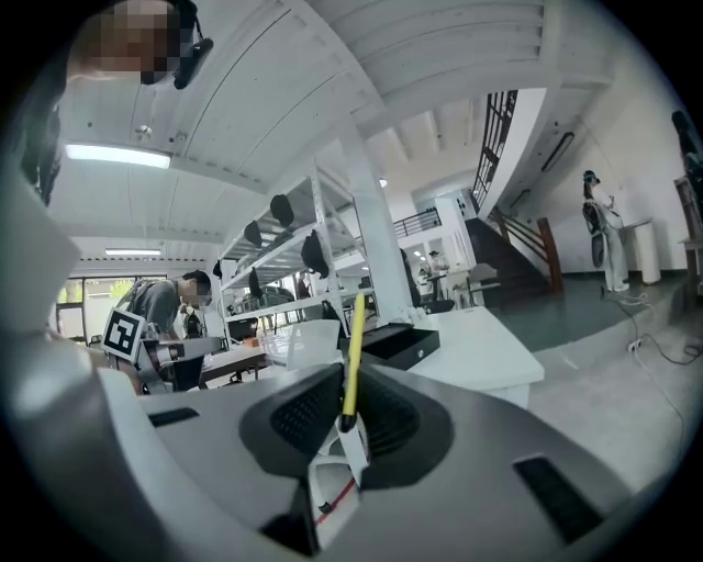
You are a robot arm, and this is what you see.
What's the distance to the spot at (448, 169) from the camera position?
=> Depth: 484.9 centimeters.
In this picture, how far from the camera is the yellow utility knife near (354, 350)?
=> The camera is 10.5 centimeters from the yellow utility knife near (354, 350).
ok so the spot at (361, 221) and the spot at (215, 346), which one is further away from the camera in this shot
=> Farther: the spot at (361, 221)
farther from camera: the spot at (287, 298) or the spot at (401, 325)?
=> The spot at (287, 298) is further.
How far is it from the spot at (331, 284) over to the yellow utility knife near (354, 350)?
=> I'd say 81.1 centimeters.
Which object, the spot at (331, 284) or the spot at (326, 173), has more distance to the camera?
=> The spot at (326, 173), it's more distant.
